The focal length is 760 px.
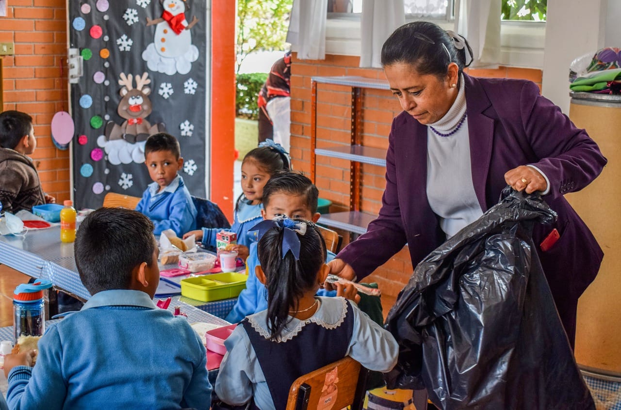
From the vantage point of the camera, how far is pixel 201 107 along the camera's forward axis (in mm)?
6547

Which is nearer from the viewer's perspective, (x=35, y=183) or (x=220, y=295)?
(x=220, y=295)

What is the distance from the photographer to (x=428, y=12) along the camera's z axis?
4887mm

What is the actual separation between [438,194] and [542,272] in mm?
467

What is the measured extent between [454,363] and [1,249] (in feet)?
7.90

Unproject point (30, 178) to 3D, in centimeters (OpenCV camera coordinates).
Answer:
(-160, -15, 436)

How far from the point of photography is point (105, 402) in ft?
5.61

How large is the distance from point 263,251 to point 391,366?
1.52 ft

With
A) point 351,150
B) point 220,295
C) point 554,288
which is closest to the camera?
point 554,288

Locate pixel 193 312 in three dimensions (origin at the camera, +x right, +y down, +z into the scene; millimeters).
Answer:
(-397, 366, 2586)

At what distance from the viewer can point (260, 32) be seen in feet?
34.5

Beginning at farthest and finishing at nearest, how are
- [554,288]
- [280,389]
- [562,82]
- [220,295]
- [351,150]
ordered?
[351,150]
[562,82]
[220,295]
[554,288]
[280,389]

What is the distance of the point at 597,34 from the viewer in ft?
12.5

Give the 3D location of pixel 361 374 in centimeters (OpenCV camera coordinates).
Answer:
(13, 45, 201)

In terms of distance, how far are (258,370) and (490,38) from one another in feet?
9.40

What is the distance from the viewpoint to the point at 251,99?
1090cm

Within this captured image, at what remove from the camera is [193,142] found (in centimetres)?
656

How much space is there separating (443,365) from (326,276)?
39 centimetres

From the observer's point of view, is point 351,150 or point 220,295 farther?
point 351,150

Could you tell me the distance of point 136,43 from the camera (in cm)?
607

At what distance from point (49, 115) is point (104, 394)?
4637 mm

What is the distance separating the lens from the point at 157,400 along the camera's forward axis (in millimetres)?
1729

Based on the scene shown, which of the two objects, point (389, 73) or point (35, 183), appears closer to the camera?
point (389, 73)
